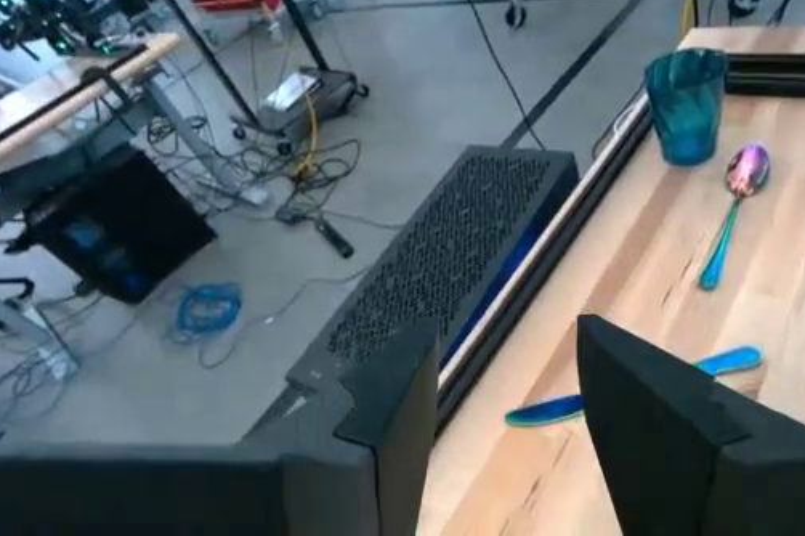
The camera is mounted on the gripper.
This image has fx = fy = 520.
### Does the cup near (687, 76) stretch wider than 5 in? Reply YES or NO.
NO

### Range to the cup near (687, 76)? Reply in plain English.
The distance from the camera to the cup near (687, 76) is 60.5 cm.

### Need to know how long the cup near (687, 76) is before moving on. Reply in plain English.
From one end to the other, the cup near (687, 76) is roughly 13.3 cm.

